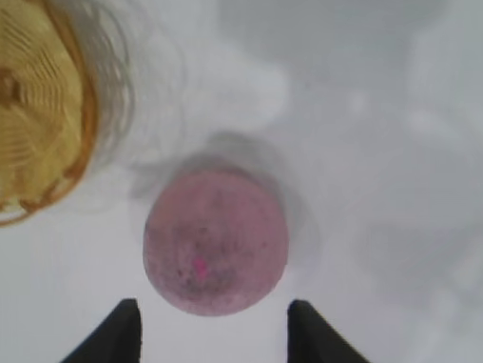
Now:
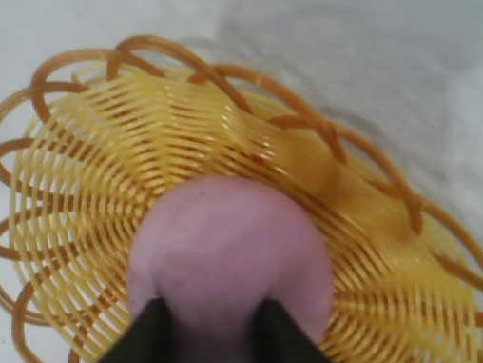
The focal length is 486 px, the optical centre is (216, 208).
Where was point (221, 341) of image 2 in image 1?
out of view
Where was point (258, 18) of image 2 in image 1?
out of view
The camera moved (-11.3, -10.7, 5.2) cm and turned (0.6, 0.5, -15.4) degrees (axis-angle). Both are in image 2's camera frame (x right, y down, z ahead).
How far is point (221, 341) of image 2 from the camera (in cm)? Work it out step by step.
In image 1: out of view, so can't triangulate
Estimated depth ≈ 12.4 cm
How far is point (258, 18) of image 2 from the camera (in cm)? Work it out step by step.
In image 1: out of view, so can't triangulate
Estimated depth ≈ 17.0 cm
